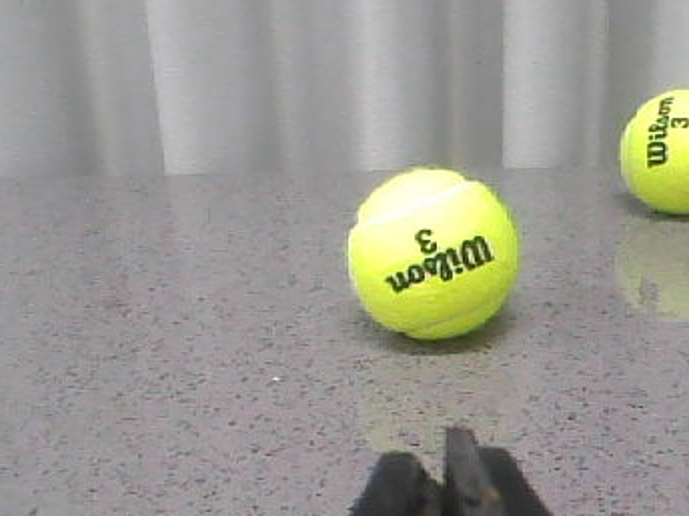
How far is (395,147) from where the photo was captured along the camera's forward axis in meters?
0.665

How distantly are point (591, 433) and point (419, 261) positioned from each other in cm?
9.4

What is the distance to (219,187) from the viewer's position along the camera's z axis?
67.2 centimetres

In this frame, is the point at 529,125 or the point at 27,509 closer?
the point at 27,509

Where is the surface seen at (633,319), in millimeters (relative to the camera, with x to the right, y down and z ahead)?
(122, 26, 403)

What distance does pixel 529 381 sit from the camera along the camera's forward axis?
0.359m

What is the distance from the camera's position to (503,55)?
2.118 feet

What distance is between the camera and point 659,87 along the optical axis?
0.645 meters

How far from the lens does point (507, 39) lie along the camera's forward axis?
2.099 ft

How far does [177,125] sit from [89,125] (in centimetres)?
7.3

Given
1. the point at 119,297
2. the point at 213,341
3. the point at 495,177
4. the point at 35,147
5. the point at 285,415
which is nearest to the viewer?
the point at 285,415

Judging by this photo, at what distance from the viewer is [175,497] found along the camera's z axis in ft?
1.002

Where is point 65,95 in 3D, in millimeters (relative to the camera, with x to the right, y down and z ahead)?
(-188, -110, 696)

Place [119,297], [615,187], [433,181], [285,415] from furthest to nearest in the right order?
[615,187]
[119,297]
[433,181]
[285,415]

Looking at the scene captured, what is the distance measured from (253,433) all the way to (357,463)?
0.044 m

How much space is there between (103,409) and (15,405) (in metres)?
0.036

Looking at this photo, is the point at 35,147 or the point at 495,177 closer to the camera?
the point at 495,177

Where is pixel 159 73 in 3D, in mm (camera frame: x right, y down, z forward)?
(-120, -120, 662)

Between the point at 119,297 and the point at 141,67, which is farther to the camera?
the point at 141,67

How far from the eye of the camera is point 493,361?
0.378 m

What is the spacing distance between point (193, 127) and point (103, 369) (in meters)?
0.306

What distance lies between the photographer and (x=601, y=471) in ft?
0.974

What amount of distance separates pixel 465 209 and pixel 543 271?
0.367ft
